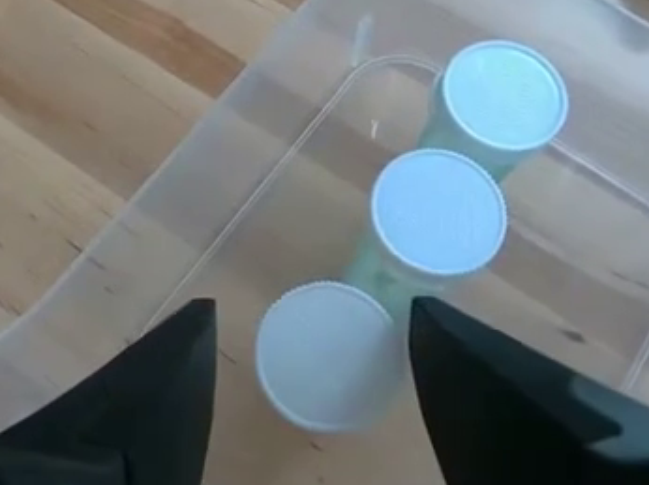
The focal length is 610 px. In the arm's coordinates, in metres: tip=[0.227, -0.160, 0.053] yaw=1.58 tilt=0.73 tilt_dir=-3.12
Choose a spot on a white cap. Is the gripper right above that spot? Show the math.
White cap: pixel (329, 341)
Where the gripper would land: (326, 319)
Gap right in the image ≈ -0.001 m
Gap up in the image ≈ -0.006 m
Image right, in the arm's axes = (cos(yaw), sin(yaw)) = (cos(1.58), sin(1.58)) = (-0.009, 1.000)
Image up, in the arm's axes = (-sin(yaw), cos(yaw)) = (-1.000, -0.009)
Move = gap right × image right + gap up × image up = -0.001 × (-0.009, 1.000) + (-0.006) × (-1.000, -0.009) = (0.006, -0.001) m
New position = tip + move = (0.227, -0.160) + (0.006, -0.001) = (0.233, -0.161) m
Length of the move = √(0.006² + (-0.001)²) = 0.006 m
Lined up (within 0.02 m)? 0.006 < 0.02, so yes
